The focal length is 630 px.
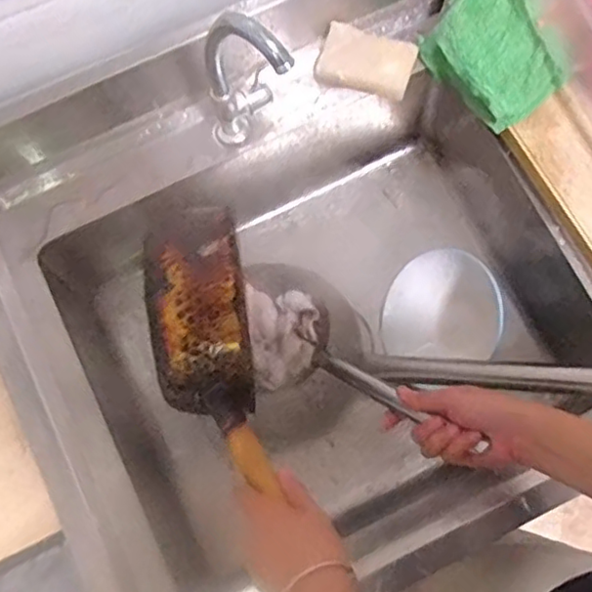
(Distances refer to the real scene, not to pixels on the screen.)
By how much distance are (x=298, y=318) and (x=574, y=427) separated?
0.312m

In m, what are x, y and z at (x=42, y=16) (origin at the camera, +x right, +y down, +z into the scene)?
(-0.251, -0.276, 0.658)

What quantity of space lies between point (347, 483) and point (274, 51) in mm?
503

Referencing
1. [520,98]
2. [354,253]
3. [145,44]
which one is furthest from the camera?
[354,253]

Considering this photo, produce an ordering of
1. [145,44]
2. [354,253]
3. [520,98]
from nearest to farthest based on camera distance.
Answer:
[520,98] → [145,44] → [354,253]

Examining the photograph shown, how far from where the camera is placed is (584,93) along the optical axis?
685 mm

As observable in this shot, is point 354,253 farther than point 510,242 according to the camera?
Yes

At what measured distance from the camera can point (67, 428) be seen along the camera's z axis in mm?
635

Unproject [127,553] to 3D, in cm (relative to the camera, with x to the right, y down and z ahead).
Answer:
(-16.2, 24.8, 60.1)

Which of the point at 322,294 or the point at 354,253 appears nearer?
the point at 322,294

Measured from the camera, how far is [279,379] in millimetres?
690

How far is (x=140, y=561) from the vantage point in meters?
0.600

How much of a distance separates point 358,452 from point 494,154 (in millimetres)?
389

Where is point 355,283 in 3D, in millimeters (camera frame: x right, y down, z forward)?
(83, -16, 886)

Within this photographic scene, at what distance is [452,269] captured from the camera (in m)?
0.768

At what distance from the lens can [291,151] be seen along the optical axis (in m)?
0.751

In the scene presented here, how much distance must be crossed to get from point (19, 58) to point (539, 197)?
56.6cm

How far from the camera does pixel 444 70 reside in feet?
2.371

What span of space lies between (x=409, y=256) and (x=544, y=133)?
257 millimetres

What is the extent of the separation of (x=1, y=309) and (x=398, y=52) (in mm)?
505

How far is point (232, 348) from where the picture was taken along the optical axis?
520 mm

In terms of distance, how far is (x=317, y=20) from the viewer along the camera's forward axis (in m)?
0.759

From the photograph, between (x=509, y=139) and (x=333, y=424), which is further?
(x=333, y=424)
